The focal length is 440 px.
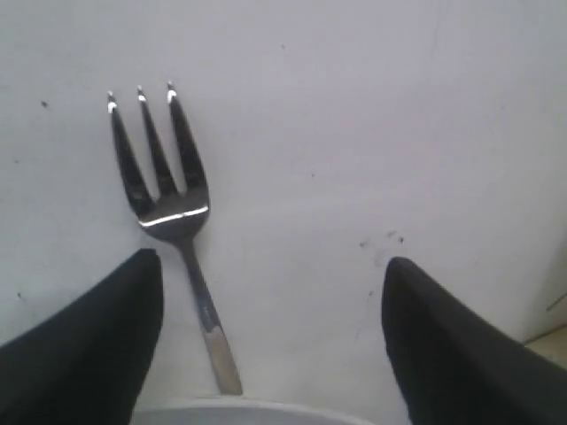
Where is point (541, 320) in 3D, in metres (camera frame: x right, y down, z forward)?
(0.160, 0.080, 0.272)

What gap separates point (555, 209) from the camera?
0.735ft

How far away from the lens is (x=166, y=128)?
13.9 centimetres

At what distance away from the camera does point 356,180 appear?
6.79 inches

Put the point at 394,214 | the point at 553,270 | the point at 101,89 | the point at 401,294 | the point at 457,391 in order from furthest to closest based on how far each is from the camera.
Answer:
the point at 553,270
the point at 394,214
the point at 101,89
the point at 401,294
the point at 457,391

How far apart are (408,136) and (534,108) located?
0.199ft

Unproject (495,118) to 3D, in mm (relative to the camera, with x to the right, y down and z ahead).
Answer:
(88, -30, 181)

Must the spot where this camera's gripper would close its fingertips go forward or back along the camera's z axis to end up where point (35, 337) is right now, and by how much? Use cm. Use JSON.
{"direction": "back", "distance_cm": 4.3}

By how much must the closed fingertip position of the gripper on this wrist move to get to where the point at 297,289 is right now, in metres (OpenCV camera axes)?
(0.007, 0.011, 0.069)

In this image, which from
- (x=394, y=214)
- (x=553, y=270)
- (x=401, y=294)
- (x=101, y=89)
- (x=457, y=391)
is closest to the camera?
(x=457, y=391)

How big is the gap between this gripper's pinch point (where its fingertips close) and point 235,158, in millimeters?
56

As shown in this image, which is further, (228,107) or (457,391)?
(228,107)

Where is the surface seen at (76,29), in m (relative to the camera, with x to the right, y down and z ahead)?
(-0.055, -0.044, 0.119)

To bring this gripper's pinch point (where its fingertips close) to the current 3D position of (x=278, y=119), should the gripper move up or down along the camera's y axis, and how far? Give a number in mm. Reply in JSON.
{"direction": "up", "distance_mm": 56}

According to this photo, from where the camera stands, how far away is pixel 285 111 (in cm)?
14.9

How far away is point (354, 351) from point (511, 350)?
0.15 m

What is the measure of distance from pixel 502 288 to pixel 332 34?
0.18 m

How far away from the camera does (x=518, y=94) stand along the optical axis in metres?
0.18

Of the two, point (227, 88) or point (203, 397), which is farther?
point (203, 397)

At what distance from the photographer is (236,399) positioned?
0.650 ft

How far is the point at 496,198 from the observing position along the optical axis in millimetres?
205

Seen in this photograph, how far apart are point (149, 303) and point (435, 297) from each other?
6.4cm

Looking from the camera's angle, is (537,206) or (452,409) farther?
(537,206)

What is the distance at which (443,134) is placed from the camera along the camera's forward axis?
0.577 feet

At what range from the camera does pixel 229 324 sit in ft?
0.61

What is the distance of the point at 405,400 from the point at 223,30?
0.361ft
